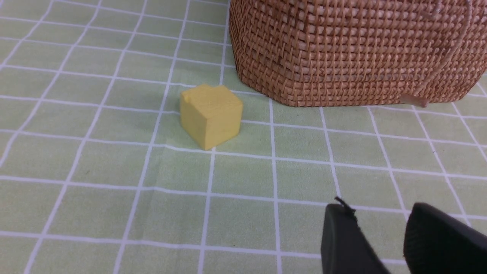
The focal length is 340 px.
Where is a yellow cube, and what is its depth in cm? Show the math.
Position in the image: (210, 105)
Edge pixels: (198, 86), (225, 141)
Size in the image = sqrt((225 - 198)**2 + (141 - 86)**2) = 61 px
True size ~ 4.8 cm
Depth = focal length * true size / size in the image = 340 * 4.8 / 61 = 26.8 cm
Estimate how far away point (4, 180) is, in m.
0.229
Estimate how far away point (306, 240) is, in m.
0.233
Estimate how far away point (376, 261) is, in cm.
8.1
